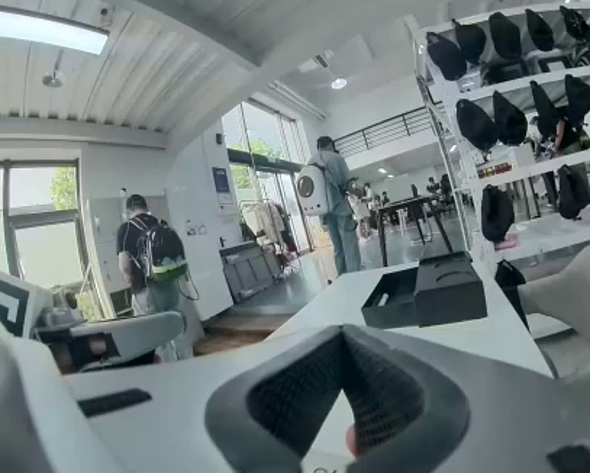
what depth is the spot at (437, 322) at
14.4 inches.
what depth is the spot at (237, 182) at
170.0 inches.
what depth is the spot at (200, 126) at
103.5 inches.
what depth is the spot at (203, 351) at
86.1 inches.
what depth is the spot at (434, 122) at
47.7 inches.
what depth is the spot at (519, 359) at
7.4 inches.
